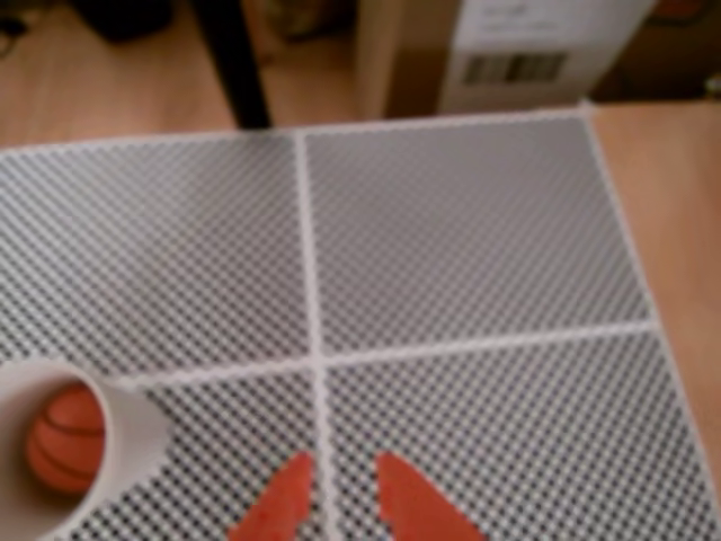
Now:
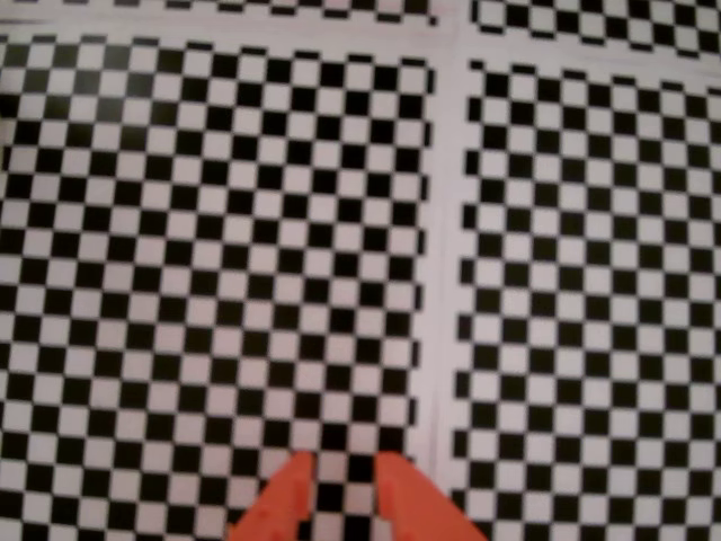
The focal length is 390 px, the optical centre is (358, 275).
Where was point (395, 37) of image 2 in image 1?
[291, 356]
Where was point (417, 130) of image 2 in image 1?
[302, 387]
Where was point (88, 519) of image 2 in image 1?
out of view
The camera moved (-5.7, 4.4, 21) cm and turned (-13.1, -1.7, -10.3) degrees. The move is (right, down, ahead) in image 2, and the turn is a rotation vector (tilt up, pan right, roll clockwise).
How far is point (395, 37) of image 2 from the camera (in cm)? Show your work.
In image 1: (291, 356)
Lens distortion: small
Corrected for the turn = (291, 356) rotated by (13.1, 1.7, 10.3) degrees = (299, 254)
Disparity in y = 254 − 37 = 217 px
Pixels from centre = 254 − 275 = -21 px
Depth = (focal length × move down − pixels from centre × move ahead) / disparity = (390 × 4.4 − (-21) × 21) / 217 = (1716 − (-441)) / 217 = 2157 / 217 = 9.9 cm
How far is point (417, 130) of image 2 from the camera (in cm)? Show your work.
In image 1: (302, 387)
Lens distortion: small
Corrected for the turn = (302, 387) rotated by (13.1, 1.7, 10.3) degrees = (305, 285)
Disparity in y = 285 − 130 = 155 px
Pixels from centre = 285 − 275 = 10 px
Depth = (focal length × move down − pixels from centre × move ahead) / disparity = (390 × 4.4 − 10 × 21) / 155 = (1716 − 210) / 155 = 1506 / 155 = 9.7 cm
